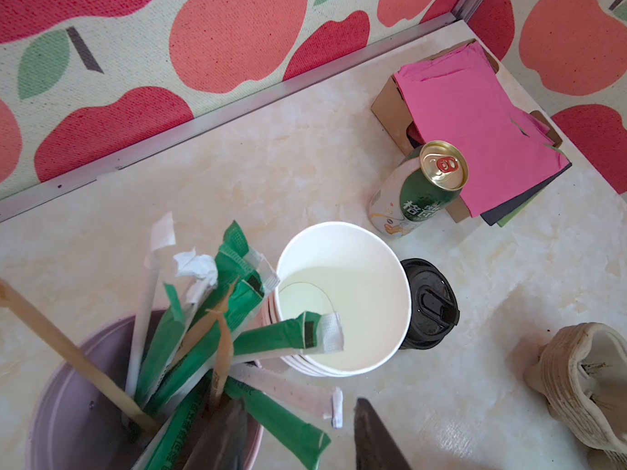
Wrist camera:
Q1. Along the viewing direction, how far away is the point at column 316, row 215 in millimeters?
A1. Approx. 387 millimeters.

Q2. Along the viewing direction, how far away is the point at column 175, row 278 in millimeters?
A2. Approx. 103 millimeters.

Q3. Along the viewing direction, how far away is the point at column 495, row 236 in millimeters?
A3. Approx. 457 millimeters.

